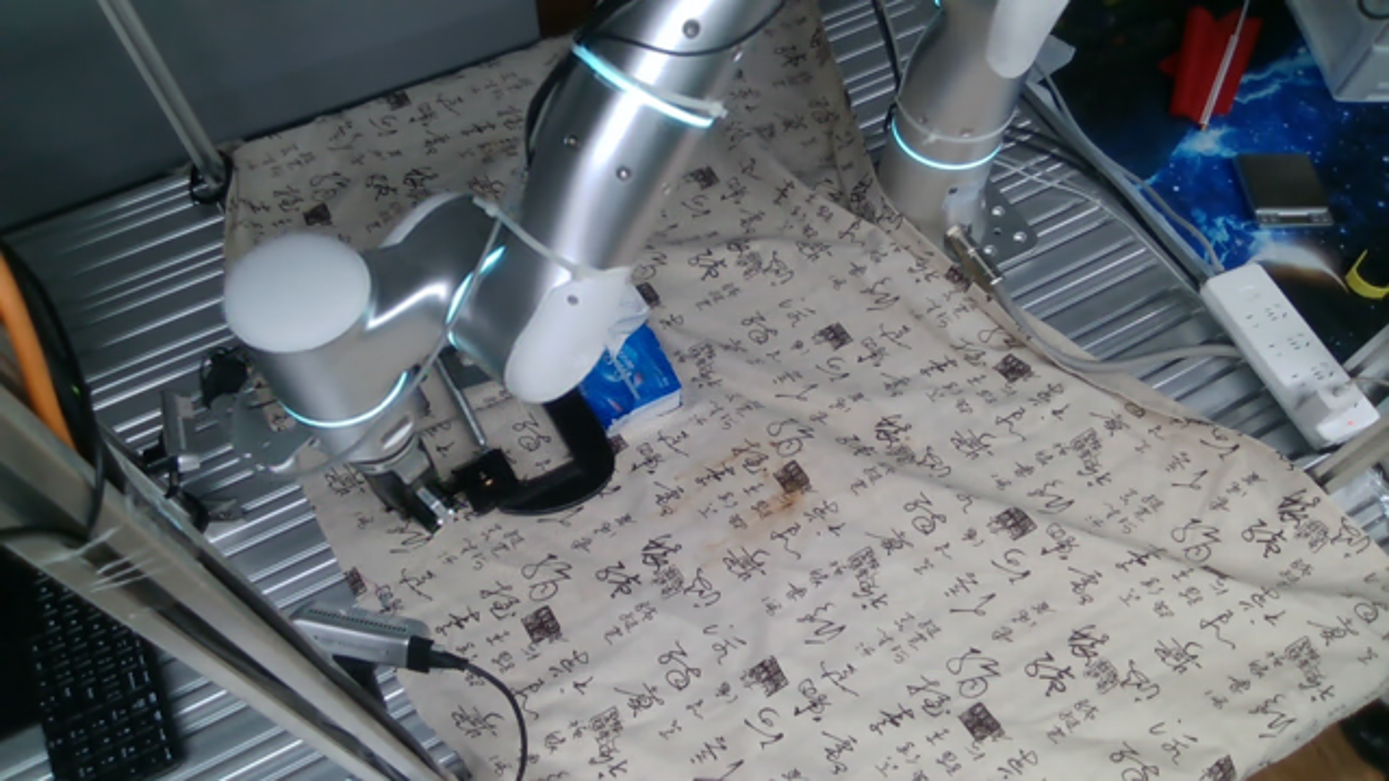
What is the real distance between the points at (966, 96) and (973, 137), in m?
0.061
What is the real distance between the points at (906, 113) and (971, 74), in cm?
10.5
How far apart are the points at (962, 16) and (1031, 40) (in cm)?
7.3
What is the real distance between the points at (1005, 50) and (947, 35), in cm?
6.1
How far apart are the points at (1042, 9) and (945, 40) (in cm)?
9.9
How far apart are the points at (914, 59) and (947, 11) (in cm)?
8.9
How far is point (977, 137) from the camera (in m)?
1.058
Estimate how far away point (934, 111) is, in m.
1.040
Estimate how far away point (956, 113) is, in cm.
103.0
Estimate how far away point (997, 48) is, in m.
0.943
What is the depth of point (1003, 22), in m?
0.906
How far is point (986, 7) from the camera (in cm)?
90.6
